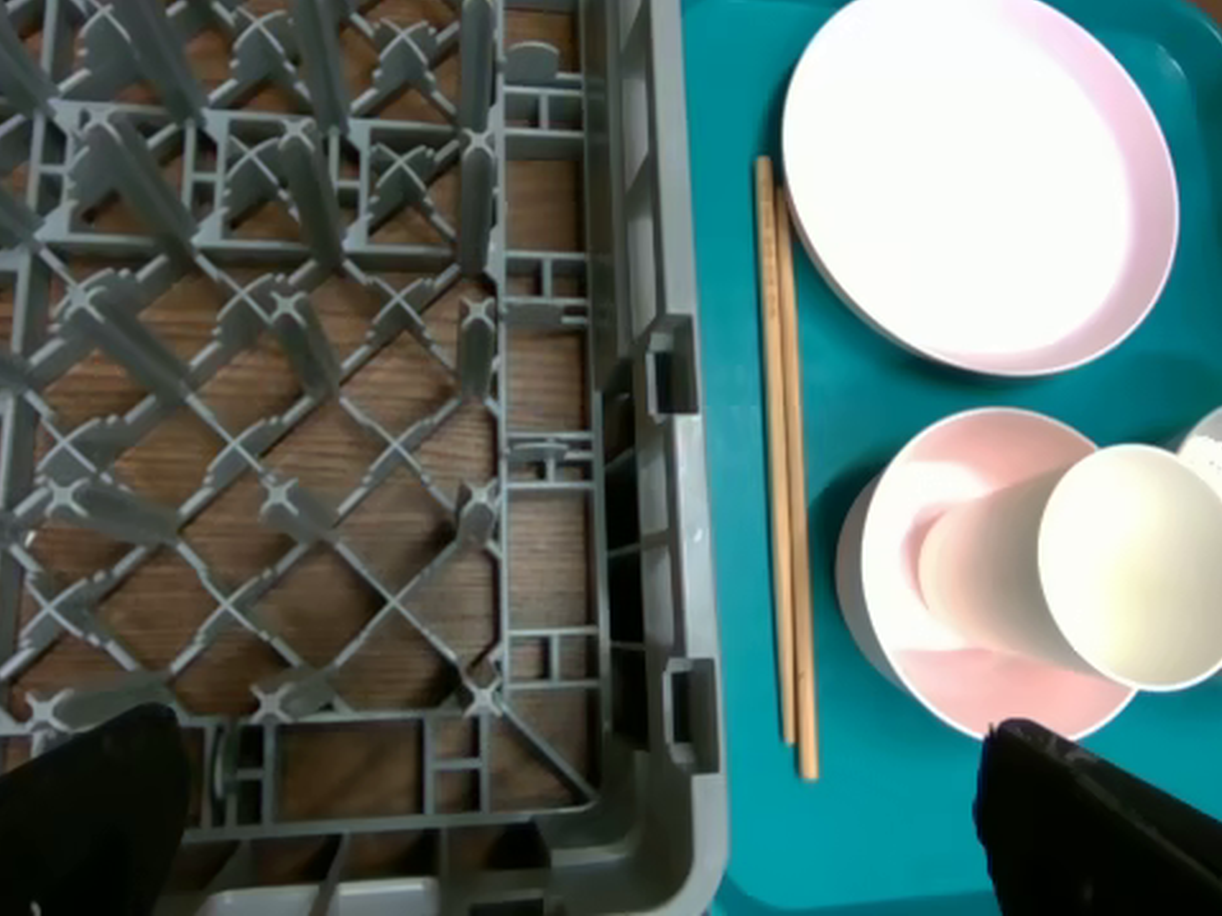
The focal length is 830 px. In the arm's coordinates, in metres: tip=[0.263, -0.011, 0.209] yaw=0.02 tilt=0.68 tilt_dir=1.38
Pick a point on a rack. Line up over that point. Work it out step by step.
Rack: pixel (151, 381)
Where the gripper would land: (486, 669)
Gap right in the picture: about -0.113 m
Gap up in the picture: about 0.091 m
Picture right, in the arm's axes = (cos(yaw), sin(yaw)) = (cos(0.02), sin(0.02)) = (1.000, 0.020)
Picture up, in the arm's axes = (-sin(yaw), cos(yaw)) = (-0.020, 1.000)
Move = gap right * picture right + gap up * picture up = -0.113 * (1.000, 0.020) + 0.091 * (-0.020, 1.000) = (-0.115, 0.089) m
Target = tip + move = (0.263, -0.011) + (-0.115, 0.089) = (0.148, 0.078) m
Distance to move = sqrt((-0.115)^2 + 0.089^2) = 0.145 m
Lined up already (within 0.02 m)? 0.145 >= 0.02, so no
